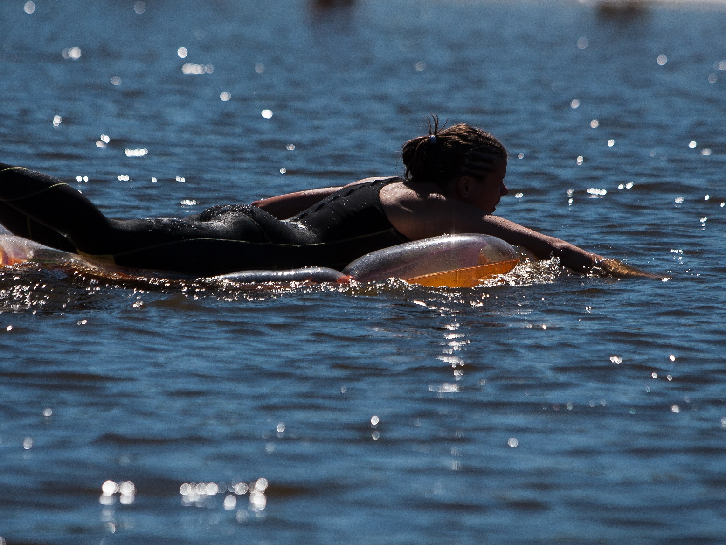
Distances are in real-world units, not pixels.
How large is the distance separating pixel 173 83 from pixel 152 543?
87.8 feet

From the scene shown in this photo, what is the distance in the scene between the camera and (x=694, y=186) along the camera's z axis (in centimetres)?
1908

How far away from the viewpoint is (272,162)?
20650 mm

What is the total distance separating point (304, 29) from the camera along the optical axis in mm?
57271

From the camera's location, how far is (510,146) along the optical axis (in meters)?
23.5

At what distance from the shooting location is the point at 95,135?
889 inches

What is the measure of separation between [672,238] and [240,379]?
7.08 metres

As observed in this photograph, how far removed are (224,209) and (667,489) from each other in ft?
17.2

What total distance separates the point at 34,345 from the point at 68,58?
2819 centimetres

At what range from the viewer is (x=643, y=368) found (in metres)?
9.12

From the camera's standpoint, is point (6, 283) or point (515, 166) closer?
point (6, 283)

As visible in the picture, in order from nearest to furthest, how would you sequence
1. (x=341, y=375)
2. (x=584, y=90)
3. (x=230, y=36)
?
1. (x=341, y=375)
2. (x=584, y=90)
3. (x=230, y=36)

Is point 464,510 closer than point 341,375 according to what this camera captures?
Yes

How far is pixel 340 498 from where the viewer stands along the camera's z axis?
653 cm

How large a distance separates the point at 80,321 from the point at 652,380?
112 inches

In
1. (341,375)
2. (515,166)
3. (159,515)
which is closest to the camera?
(159,515)

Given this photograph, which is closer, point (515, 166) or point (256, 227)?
point (256, 227)

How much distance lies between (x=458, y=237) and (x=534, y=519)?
209 inches

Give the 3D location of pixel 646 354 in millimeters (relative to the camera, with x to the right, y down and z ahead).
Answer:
(1321, 384, 9509)

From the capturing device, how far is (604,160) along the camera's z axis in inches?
866

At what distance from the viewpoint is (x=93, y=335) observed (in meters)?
9.55

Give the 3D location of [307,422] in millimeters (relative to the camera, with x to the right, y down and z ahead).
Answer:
(-211, 566, 7686)

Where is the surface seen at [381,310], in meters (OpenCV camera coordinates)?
(0.10, 0.20, 10.70)
